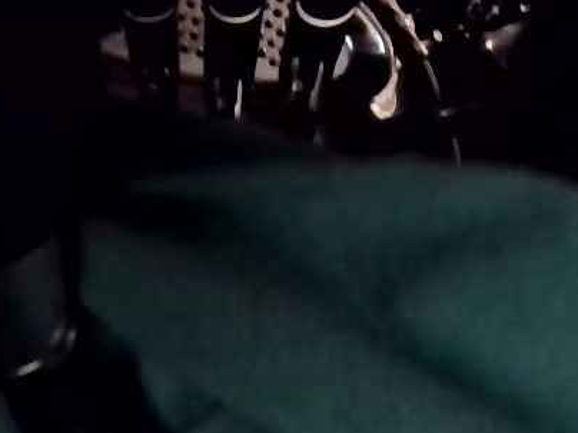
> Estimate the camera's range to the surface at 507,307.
~7.5 centimeters
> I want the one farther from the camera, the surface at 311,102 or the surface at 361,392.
the surface at 311,102
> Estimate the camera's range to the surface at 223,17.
~9.9 centimeters
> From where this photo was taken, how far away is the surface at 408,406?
~7.4 centimeters
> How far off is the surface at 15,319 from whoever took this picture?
~8.7 centimeters
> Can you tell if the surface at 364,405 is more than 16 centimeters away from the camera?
nope
